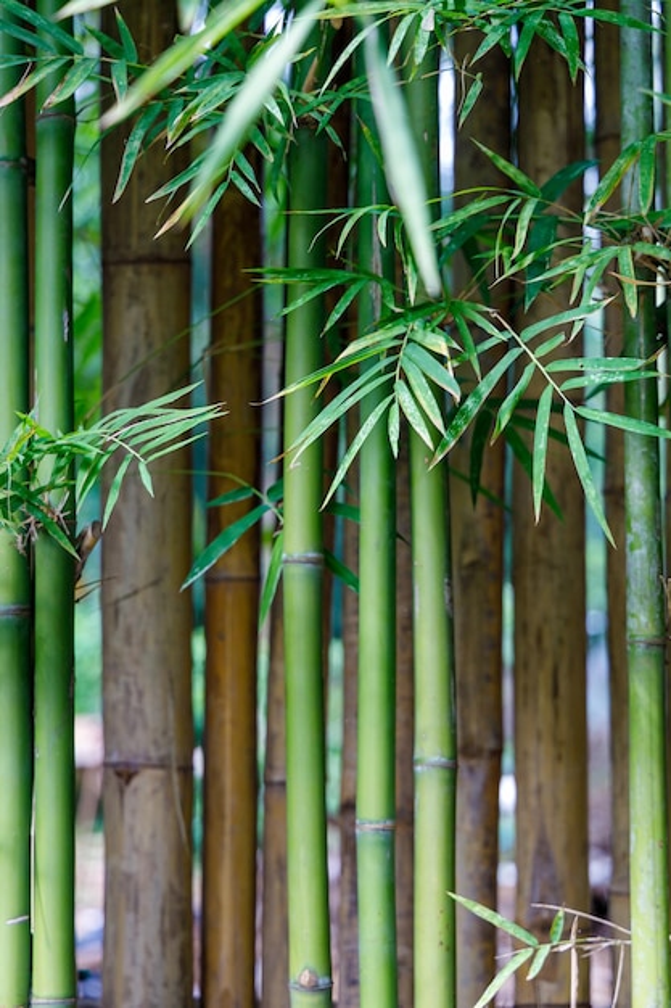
nearer of the green bamboo leaf at pixel (403, 161) and the brown bamboo stalk at pixel (234, 614) - The green bamboo leaf.
the bamboo stalk at pixel (618, 524) depth estimate - 2.03 meters.
grip width for the green bamboo leaf at pixel (403, 161) - 0.02 meters.
the brown bamboo stalk at pixel (234, 614) width (real) - 0.05 meters.
